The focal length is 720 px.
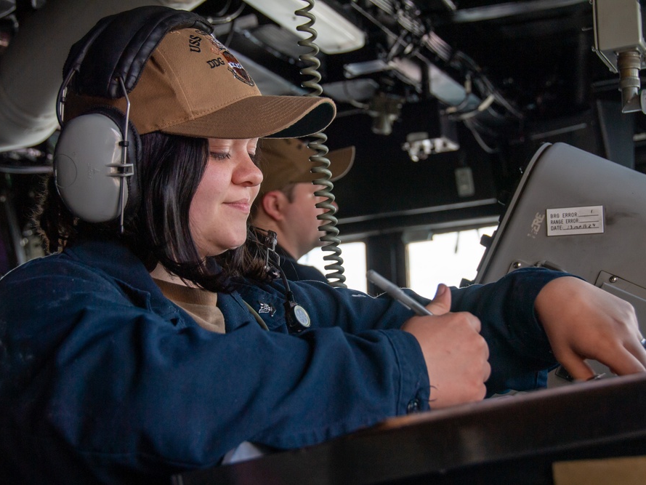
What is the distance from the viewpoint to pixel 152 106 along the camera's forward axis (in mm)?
1080

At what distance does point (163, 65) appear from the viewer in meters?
1.08

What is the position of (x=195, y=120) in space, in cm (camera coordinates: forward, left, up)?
(108, 19, 18)

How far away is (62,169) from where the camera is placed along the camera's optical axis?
3.36 ft

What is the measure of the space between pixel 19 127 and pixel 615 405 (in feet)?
8.38

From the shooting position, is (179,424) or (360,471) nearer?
(360,471)

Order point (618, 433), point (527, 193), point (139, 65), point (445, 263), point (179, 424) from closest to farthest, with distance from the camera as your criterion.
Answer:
point (618, 433), point (179, 424), point (139, 65), point (527, 193), point (445, 263)

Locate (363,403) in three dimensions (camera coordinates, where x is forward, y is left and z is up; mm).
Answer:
(744, -42, -166)

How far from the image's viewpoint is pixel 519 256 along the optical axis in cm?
144

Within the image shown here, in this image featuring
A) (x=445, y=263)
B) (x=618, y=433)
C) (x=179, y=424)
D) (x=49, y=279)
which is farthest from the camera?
(x=445, y=263)

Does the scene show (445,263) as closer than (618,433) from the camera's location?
No

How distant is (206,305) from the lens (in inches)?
47.8

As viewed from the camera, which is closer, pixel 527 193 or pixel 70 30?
pixel 527 193

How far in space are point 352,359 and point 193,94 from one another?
1.67 ft

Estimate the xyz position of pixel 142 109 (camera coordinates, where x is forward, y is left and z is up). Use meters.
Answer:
(1.08, 0.27, 0.20)

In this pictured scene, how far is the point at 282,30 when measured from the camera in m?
3.12

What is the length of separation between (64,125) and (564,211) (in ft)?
3.05

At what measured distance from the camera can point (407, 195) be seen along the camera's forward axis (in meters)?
5.06

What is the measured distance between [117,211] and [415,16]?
2.62 meters

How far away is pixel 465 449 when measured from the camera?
552 millimetres

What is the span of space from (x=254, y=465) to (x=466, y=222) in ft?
14.6

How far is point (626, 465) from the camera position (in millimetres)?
535

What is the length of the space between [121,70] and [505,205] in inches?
33.0
